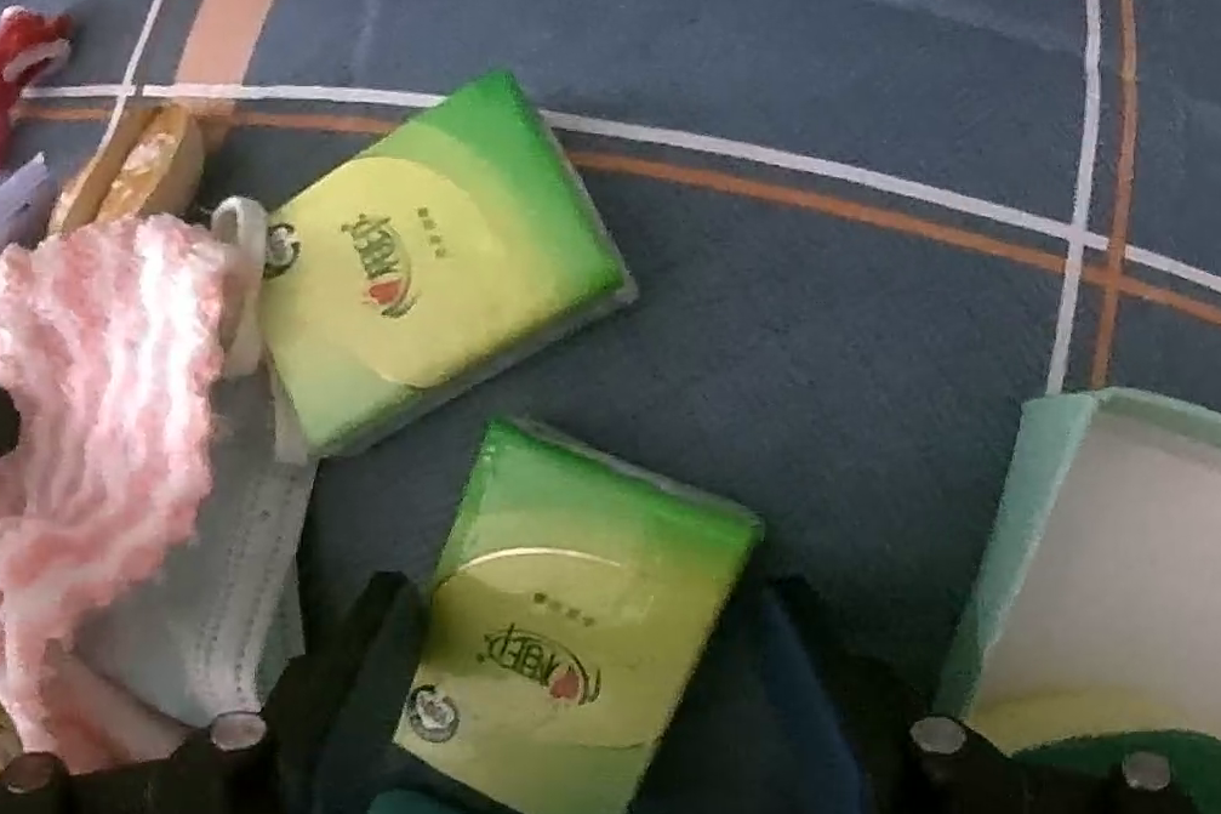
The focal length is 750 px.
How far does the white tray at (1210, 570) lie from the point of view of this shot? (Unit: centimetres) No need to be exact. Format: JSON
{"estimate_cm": 11}
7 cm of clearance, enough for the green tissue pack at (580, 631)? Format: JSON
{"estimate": true}
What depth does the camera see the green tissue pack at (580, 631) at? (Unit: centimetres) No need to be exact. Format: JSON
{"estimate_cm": 12}
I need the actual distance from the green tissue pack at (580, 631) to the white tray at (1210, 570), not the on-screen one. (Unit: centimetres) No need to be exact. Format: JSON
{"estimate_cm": 13}
